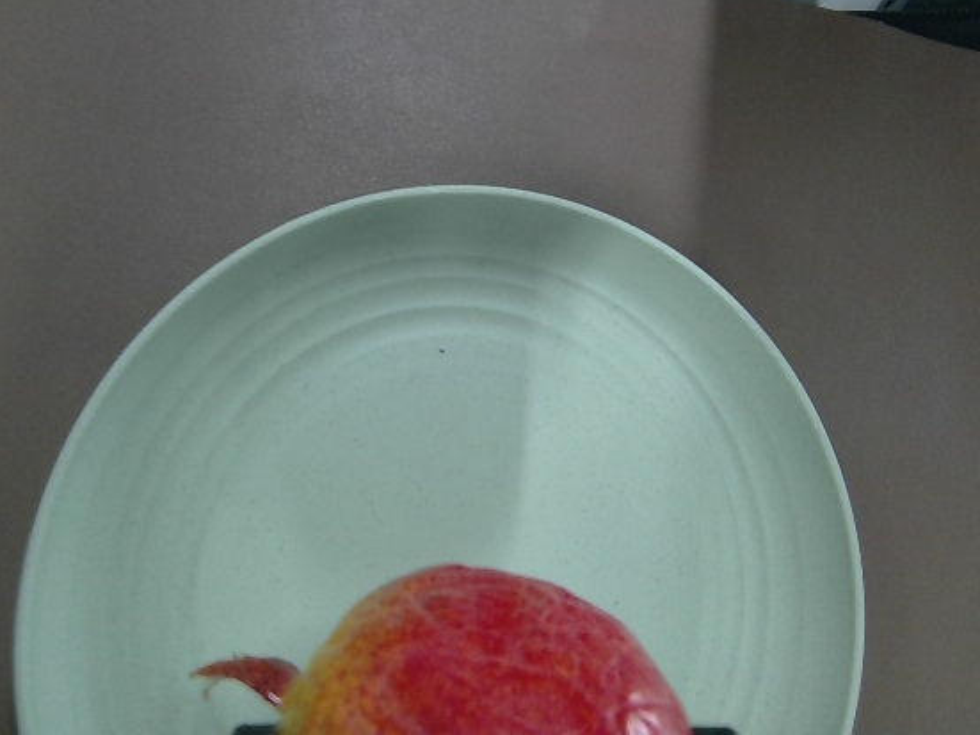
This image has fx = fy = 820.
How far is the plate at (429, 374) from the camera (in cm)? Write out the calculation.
Physical size ≈ 21.7 cm
Opposite edges: (59, 460), (835, 460)
Apparent size = 835 − 59 = 776 px
Distance from the camera = focal length × physical size / apparent size = 820 × 21.7 / 776 = 22.9 cm
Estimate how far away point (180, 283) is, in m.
0.243
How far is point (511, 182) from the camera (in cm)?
26.8
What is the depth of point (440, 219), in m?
0.240
